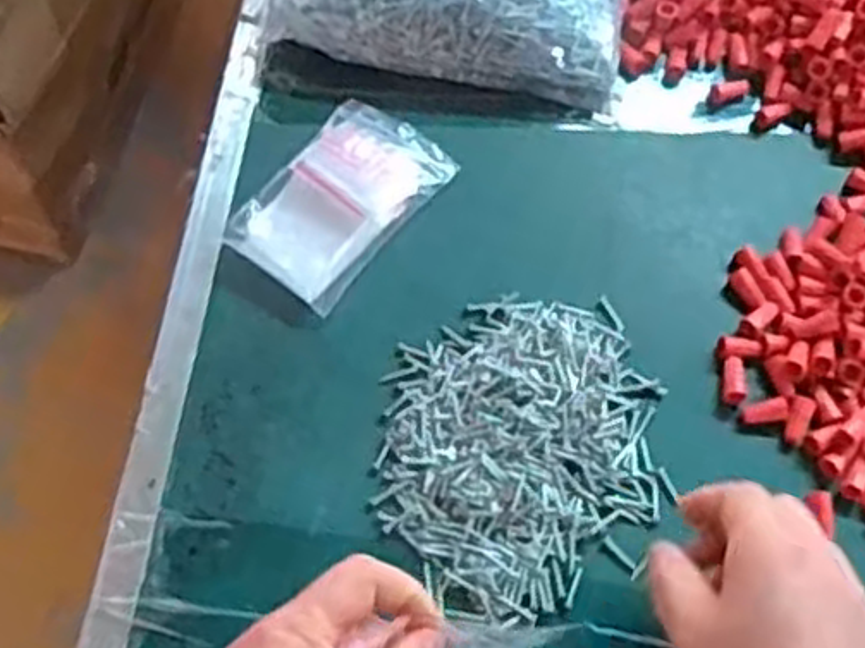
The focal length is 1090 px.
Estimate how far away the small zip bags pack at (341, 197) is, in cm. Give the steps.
Opposite edges: (409, 124), (267, 279)
True size: about 11.3 cm
Size in pixels = sqrt((409 - 267)^2 + (279 - 124)^2) = 210 px
Depth = focal length * true size / size in pixels = 1090 * 11.3 / 210 = 58.7 cm
